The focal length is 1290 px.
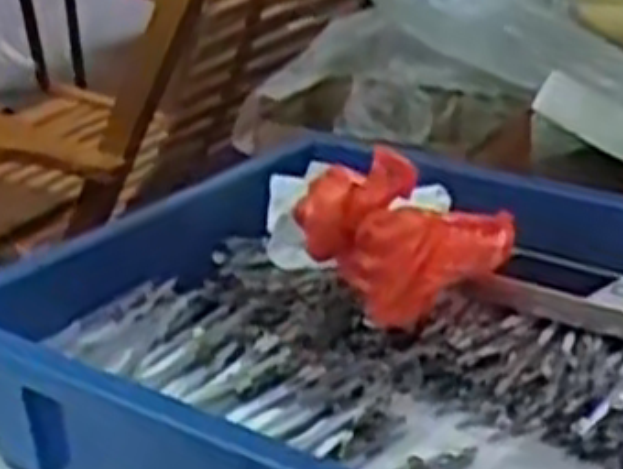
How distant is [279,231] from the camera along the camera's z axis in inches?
28.73

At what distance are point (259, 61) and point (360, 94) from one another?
0.829 m

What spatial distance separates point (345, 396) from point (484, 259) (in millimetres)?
97

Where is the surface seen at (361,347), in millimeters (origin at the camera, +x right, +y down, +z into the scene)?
(27, 59, 682)

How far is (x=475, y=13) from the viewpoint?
104.3cm

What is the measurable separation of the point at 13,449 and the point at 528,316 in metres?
0.259

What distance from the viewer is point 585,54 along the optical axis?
93.8cm

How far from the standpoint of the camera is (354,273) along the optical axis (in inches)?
26.05

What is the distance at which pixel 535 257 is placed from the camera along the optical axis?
27.81 inches

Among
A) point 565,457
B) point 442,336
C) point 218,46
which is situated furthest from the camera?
point 218,46

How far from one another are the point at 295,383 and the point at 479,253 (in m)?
0.112

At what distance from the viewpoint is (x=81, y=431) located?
1.820ft

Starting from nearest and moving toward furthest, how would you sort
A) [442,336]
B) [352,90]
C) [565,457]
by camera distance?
1. [565,457]
2. [442,336]
3. [352,90]

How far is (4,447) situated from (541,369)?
0.253m

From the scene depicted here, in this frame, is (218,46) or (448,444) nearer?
(448,444)

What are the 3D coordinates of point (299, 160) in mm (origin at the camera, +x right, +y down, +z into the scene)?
(-7, -44, 765)

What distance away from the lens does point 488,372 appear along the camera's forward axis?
2.065 feet

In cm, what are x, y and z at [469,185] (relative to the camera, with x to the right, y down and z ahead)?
(9.0, -2.8, 73.3)

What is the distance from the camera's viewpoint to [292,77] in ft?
3.620

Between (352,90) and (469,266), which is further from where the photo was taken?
(352,90)

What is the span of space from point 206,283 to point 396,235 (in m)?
0.129

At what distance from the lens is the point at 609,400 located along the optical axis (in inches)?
22.94

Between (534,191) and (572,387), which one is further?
(534,191)
